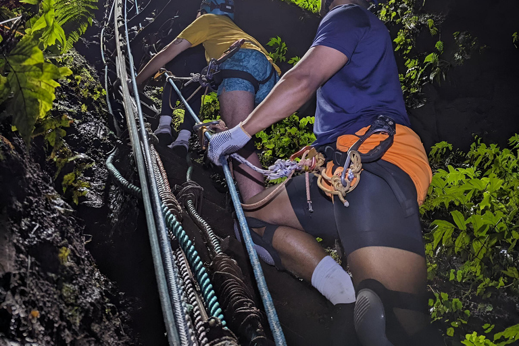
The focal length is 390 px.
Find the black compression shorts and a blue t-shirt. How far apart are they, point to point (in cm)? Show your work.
Black compression shorts: pixel (363, 211), depth: about 128.3 cm
Blue t-shirt: pixel (357, 74), depth: about 142.0 cm
Offset across the image: about 48.3 cm
Depth offset = 142.0 - 128.3 = 13.7 cm
Total distance = sqrt(offset across the image^2 + depth offset^2) = sqrt(48.3^2 + 13.7^2) = 50.2 cm
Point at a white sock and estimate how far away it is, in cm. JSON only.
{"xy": [333, 282], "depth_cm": 142.8}
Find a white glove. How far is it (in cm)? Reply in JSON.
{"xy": [227, 143], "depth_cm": 148.5}
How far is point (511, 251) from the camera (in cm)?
167.3
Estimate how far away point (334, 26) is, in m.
1.350
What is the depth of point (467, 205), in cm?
191.4
